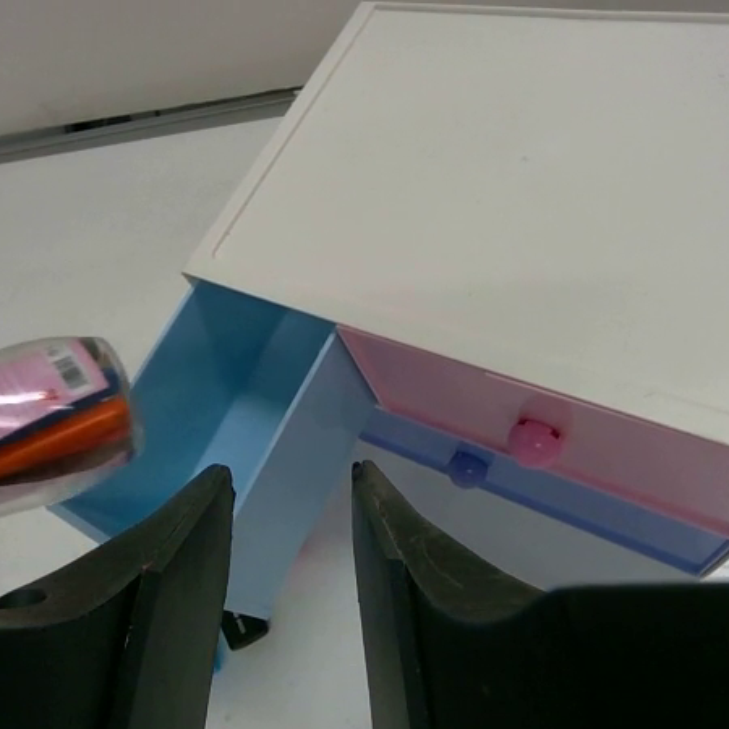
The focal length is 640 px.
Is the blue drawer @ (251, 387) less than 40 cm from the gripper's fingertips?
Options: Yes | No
Yes

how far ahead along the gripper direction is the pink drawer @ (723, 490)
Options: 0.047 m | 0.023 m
0.023 m

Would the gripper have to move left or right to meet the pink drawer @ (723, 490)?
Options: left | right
right

